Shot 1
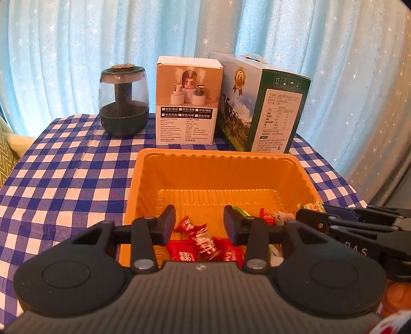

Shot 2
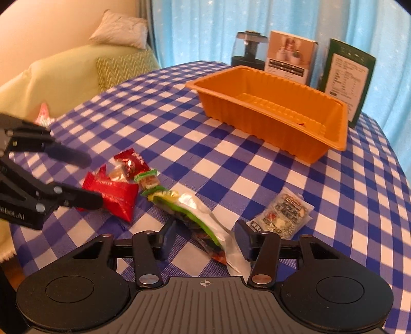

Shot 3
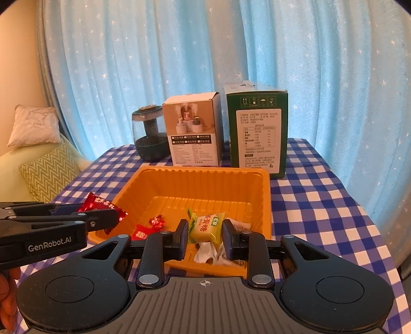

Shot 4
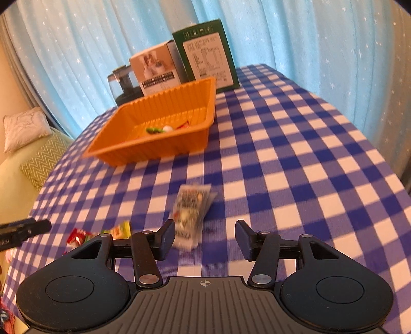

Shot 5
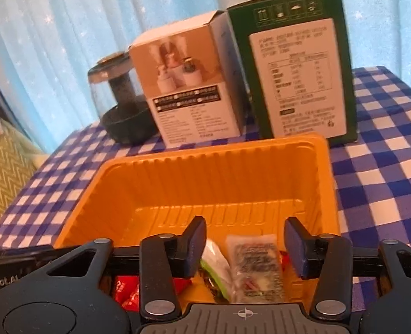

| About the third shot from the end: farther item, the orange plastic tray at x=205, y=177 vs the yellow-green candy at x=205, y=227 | The orange plastic tray |
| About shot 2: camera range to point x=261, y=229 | 164 millimeters |
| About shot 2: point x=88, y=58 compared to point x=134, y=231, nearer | Point x=134, y=231 |
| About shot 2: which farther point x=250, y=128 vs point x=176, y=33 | Point x=176, y=33 |
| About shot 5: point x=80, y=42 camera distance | 826 millimeters |
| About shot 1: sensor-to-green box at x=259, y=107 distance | 326 millimeters |
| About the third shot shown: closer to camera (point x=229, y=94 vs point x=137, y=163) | Point x=229, y=94 |
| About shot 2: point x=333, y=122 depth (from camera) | 309 millimeters |
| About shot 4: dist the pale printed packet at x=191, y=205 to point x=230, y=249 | 68 millimeters |
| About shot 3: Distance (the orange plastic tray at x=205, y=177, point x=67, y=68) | 1271 millimeters |
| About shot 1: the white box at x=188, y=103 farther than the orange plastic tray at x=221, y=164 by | 78 millimeters |
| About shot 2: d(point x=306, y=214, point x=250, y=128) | 171 millimeters |
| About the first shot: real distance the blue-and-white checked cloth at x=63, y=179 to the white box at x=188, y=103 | 295 millimeters |
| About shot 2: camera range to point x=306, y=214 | 178 millimeters |
